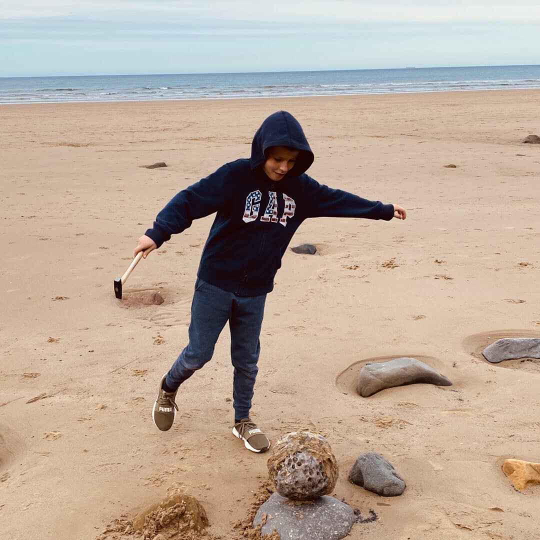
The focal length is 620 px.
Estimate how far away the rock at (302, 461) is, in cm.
269.7
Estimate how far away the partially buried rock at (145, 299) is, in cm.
540.2
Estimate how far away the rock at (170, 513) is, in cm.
268.8
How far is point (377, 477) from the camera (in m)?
2.938
